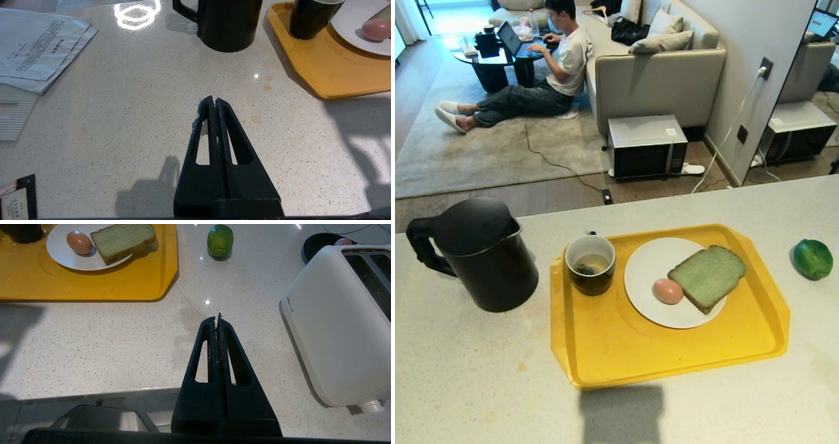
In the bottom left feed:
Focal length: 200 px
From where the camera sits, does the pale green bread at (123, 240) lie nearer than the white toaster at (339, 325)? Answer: no
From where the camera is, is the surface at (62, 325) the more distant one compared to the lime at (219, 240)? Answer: no
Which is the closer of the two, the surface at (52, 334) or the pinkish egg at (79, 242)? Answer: the surface at (52, 334)
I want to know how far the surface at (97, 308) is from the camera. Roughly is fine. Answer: 15 inches
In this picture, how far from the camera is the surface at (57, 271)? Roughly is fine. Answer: 16 inches
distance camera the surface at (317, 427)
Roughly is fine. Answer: 13 inches
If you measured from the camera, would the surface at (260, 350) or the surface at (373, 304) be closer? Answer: the surface at (373, 304)
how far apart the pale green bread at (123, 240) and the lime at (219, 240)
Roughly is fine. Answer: 8 inches
